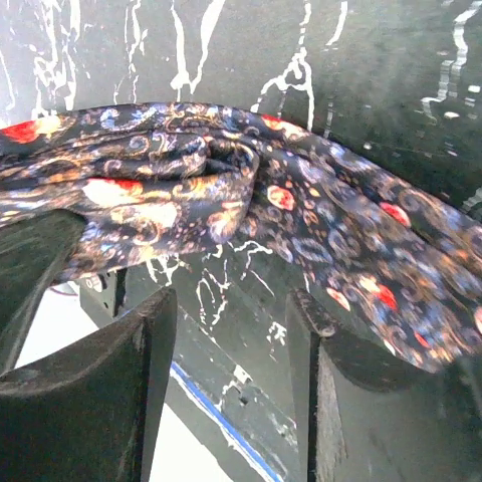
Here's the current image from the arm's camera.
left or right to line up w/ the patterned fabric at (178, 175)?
left
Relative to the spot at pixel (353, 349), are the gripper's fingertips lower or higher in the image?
higher
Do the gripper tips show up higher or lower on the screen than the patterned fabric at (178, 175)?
lower
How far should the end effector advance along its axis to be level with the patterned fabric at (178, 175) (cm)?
3.0
